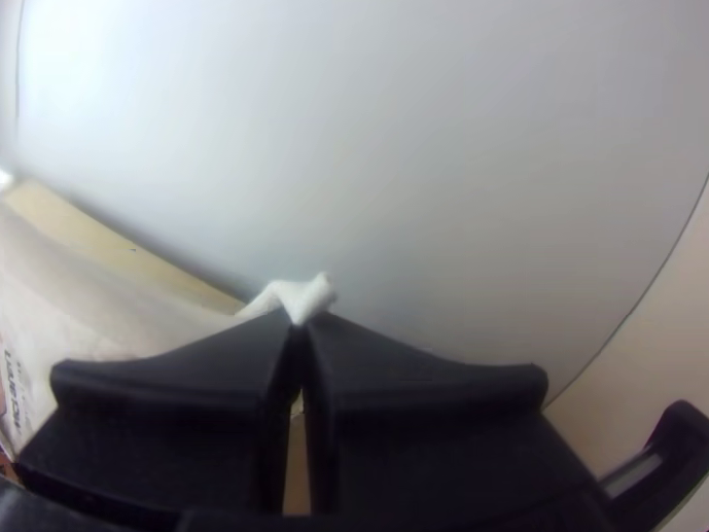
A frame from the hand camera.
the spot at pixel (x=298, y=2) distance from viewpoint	445 mm
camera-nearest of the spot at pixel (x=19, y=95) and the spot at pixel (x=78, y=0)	The spot at pixel (x=78, y=0)
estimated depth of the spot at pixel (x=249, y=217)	679 mm
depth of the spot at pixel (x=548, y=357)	712 mm
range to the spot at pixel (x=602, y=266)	579 mm
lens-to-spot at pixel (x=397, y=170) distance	570 mm
